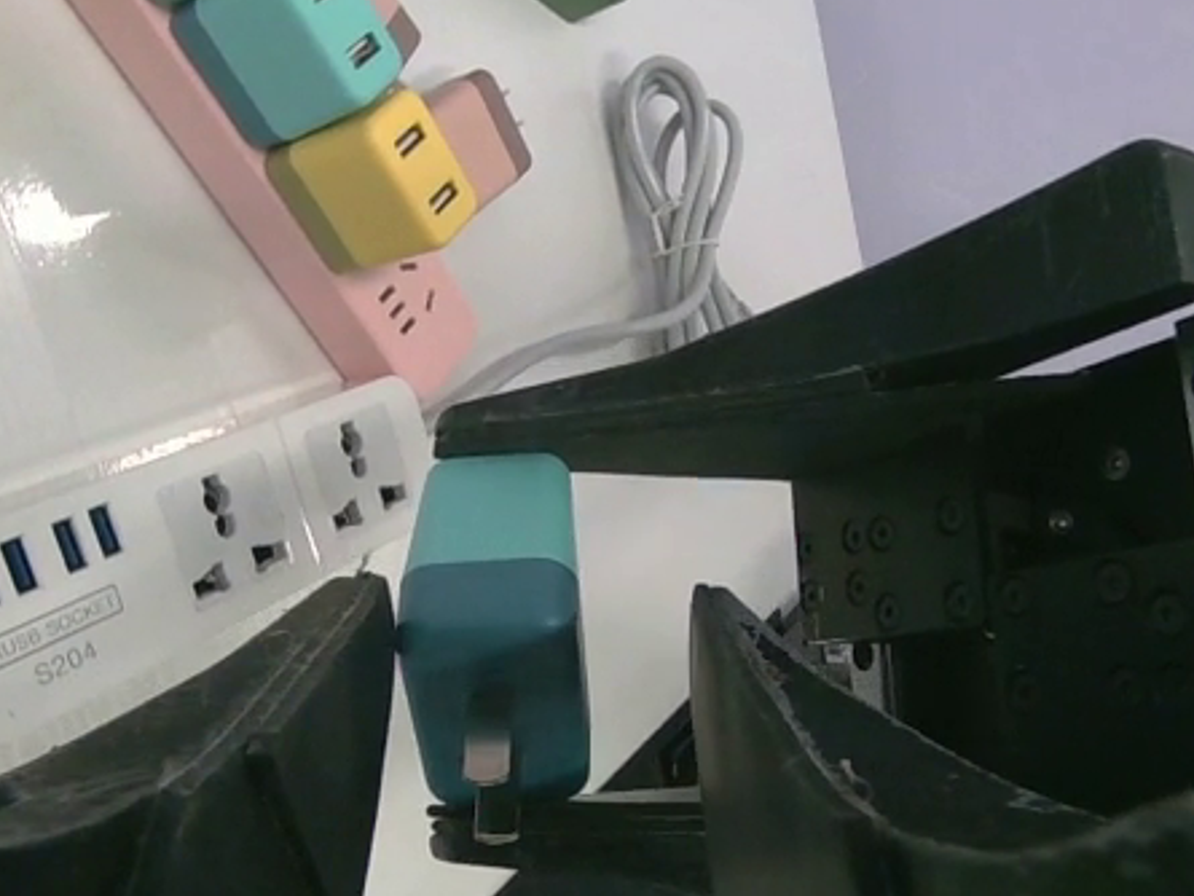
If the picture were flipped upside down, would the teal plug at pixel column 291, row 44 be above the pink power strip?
no

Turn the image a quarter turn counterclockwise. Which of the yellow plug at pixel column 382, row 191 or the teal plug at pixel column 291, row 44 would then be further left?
the teal plug

